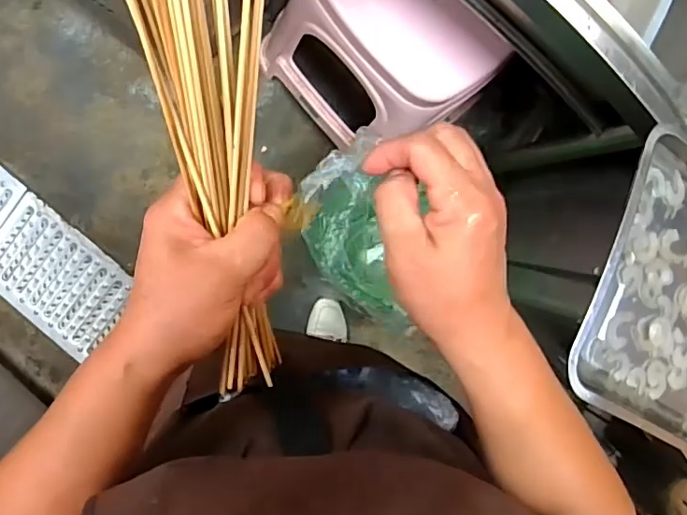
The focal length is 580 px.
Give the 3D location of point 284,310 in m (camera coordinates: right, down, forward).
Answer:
(-0.139, 0.124, 1.344)

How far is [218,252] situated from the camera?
269mm

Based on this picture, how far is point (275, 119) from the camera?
1293 millimetres

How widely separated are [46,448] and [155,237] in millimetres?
131

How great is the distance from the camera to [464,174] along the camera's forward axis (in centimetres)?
28.5

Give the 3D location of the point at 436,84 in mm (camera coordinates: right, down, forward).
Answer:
(150, -260, 850)

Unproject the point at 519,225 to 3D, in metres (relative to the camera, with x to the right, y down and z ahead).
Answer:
(0.294, -0.053, 0.928)

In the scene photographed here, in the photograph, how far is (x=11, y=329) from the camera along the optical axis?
3.945 ft

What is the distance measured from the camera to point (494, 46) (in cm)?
86.9

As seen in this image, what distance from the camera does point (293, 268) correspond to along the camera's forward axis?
1.319 m

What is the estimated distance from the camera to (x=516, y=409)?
30.9 cm

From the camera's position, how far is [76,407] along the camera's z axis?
0.885ft

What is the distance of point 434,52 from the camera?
0.846 metres
